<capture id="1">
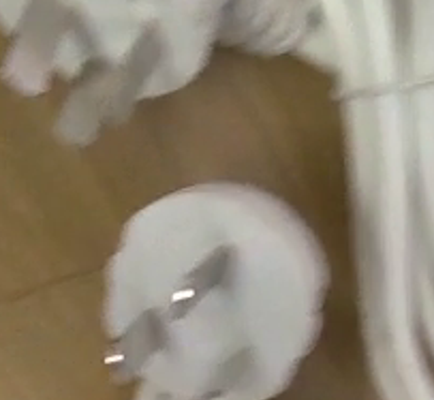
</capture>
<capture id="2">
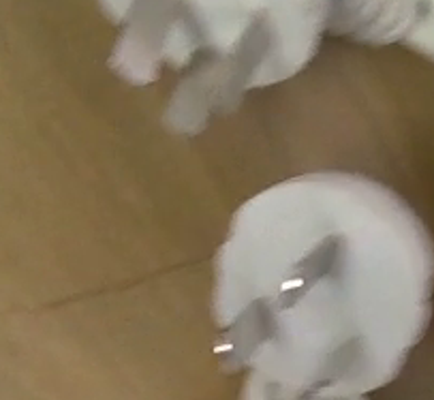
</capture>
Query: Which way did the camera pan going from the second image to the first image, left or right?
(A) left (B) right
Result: B
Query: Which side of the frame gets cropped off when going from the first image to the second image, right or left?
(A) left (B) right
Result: B
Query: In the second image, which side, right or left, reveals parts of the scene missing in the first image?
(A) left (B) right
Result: A
